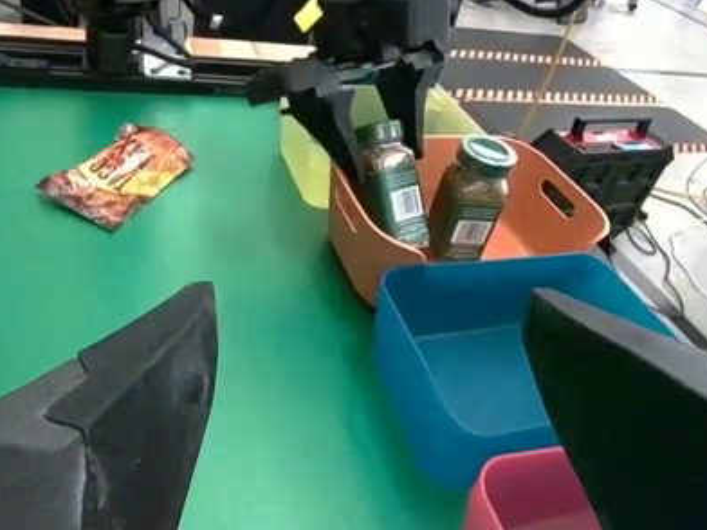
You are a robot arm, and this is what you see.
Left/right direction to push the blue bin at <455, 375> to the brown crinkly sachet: left.
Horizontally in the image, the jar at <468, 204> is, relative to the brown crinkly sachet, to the right.
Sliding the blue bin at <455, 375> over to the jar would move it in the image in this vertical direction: up.
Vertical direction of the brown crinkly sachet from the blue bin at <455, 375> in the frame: up
